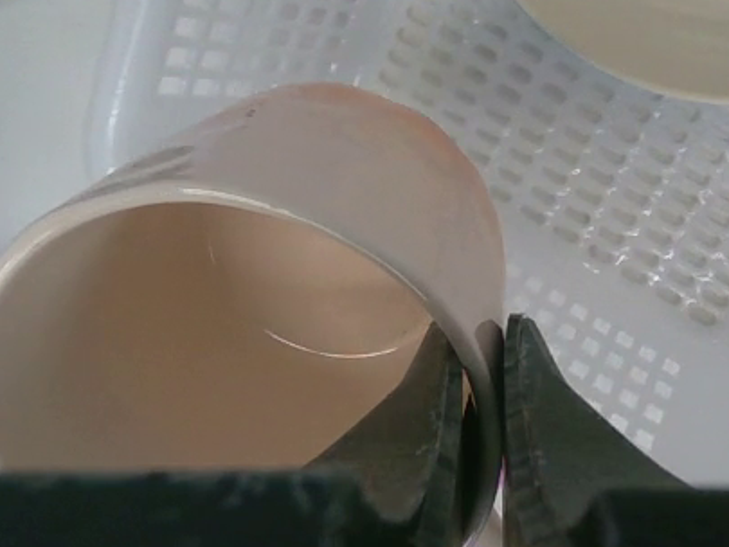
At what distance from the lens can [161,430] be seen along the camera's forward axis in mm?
170

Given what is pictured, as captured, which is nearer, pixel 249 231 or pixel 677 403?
pixel 249 231

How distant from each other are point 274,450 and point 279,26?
0.169 m

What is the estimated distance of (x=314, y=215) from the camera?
11.3 cm

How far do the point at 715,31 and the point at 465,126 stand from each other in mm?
108

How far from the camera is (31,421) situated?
15.0 centimetres

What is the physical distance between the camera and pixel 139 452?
0.541ft

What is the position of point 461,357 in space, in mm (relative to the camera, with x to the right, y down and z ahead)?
(14, 12, 113)

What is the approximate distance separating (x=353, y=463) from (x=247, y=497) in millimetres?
48

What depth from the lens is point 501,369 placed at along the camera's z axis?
11.5 centimetres

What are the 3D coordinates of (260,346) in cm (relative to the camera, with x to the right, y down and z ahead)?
(-2.3, 1.7, 18.9)

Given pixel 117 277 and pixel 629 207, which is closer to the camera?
pixel 117 277

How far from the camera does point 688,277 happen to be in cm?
29.4

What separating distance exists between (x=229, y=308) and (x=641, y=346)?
192 mm

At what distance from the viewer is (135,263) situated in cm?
16.6

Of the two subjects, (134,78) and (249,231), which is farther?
(134,78)

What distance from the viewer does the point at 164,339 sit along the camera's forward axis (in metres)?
0.176
